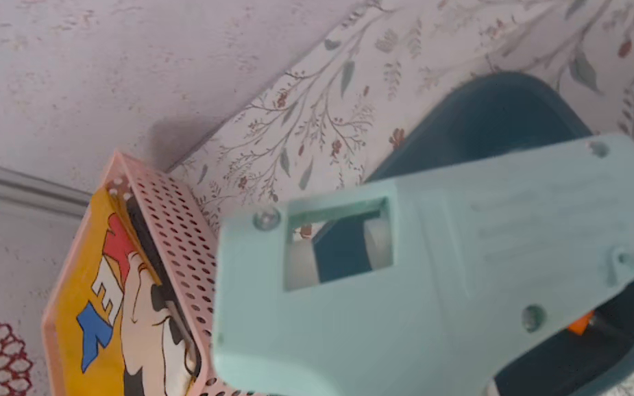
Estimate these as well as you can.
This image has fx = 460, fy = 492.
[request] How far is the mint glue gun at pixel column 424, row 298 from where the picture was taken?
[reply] 9.4 centimeters
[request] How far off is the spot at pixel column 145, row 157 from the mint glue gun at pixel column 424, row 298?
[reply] 66.5 centimeters
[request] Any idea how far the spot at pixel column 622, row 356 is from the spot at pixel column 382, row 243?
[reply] 13.4 centimeters
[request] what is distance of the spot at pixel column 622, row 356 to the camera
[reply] 16.1 centimeters
